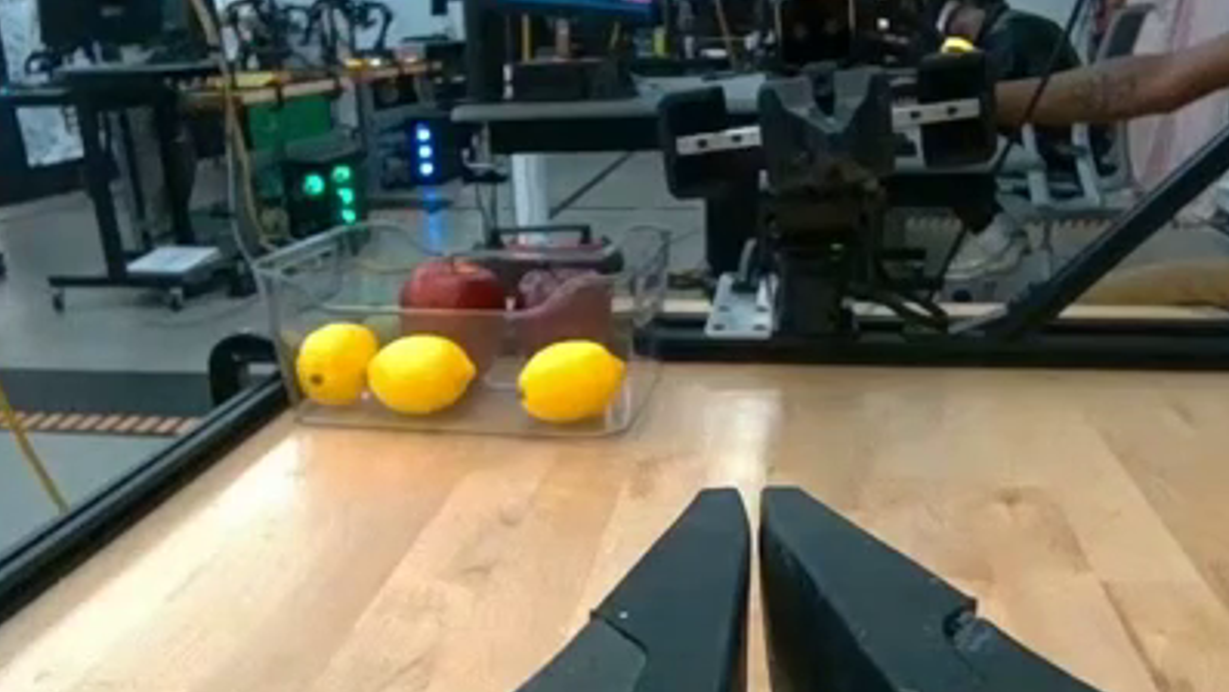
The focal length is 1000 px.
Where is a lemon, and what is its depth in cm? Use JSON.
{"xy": [572, 378], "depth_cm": 62.4}
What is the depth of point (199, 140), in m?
4.636
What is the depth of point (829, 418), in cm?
65.3
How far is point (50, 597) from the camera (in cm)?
46.3
